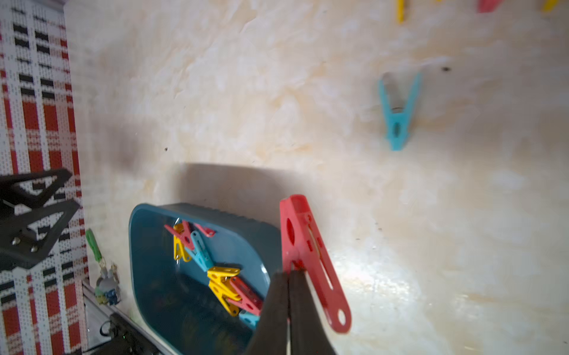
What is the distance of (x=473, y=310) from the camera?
0.494 ft

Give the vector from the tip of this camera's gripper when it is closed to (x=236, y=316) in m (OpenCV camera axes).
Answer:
(-0.067, 0.130, 0.177)

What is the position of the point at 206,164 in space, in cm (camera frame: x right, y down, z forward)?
(-11.4, -1.4, 28.8)

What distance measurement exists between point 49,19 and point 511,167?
3.051ft

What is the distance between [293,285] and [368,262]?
0.133 metres

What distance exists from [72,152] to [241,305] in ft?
2.190

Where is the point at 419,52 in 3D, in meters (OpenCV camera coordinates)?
(0.106, -0.090, 0.156)

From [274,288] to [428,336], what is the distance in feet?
0.566

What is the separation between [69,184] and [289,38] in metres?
0.717

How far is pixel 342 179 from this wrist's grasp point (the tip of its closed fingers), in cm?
12.2

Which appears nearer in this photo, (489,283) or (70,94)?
(489,283)

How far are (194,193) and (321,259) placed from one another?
10.38 inches

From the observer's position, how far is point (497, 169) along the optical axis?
0.456 feet

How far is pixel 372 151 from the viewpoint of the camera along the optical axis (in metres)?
0.178

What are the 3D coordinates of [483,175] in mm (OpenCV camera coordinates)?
(143, 1, 143)

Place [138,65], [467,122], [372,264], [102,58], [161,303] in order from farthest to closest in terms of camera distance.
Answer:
[102,58]
[138,65]
[161,303]
[372,264]
[467,122]

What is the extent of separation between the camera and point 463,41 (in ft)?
0.469

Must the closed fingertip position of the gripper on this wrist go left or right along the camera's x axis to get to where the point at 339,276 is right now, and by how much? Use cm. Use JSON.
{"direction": "right", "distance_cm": 5.4}

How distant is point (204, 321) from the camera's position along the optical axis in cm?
27.4

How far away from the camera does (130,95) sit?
0.378m

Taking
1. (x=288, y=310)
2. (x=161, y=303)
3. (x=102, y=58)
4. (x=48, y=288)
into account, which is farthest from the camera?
(x=48, y=288)

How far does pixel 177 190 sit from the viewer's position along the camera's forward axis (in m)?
0.327

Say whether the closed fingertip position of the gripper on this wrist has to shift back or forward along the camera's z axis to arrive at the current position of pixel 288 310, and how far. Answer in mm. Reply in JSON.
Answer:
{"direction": "back", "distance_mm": 22}

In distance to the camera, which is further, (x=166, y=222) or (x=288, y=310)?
(x=166, y=222)

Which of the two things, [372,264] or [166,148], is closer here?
[372,264]

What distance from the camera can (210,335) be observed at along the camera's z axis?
0.836 ft

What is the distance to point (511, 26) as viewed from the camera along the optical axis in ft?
0.429
